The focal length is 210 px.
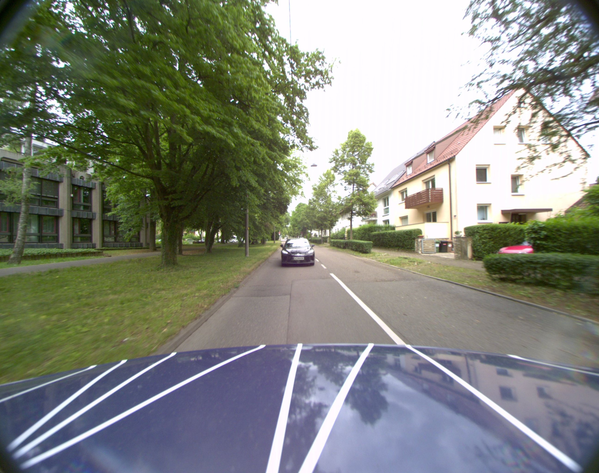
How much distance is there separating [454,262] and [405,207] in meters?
12.2

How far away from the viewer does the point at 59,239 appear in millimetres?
19178

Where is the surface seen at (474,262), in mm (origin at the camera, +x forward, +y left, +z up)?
(10706, -8859, -1223)

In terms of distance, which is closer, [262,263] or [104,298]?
[104,298]

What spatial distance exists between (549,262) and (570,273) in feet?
1.42

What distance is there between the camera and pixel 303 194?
40394mm

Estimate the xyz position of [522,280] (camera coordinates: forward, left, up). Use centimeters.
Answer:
(550, -581, -110)

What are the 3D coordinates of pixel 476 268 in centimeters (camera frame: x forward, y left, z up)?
(914, -764, -129)

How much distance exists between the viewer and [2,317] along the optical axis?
15.3ft

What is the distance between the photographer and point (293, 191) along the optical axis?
119 feet

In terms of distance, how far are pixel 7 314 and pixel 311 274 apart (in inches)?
333

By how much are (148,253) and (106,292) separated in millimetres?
17441

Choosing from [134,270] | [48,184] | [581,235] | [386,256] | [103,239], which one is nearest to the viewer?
[581,235]

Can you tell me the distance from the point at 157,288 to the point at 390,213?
2443cm

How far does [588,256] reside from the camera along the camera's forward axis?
6.84 meters

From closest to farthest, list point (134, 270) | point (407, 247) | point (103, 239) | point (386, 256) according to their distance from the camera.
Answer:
point (134, 270), point (386, 256), point (407, 247), point (103, 239)

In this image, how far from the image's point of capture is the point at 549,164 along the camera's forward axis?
15.7m

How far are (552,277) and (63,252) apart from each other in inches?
1043

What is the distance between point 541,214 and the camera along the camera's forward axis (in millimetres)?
15604

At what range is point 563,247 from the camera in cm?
725

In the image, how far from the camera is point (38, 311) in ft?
16.5

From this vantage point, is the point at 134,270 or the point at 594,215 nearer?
the point at 594,215

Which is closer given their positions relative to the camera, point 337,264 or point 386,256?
point 337,264
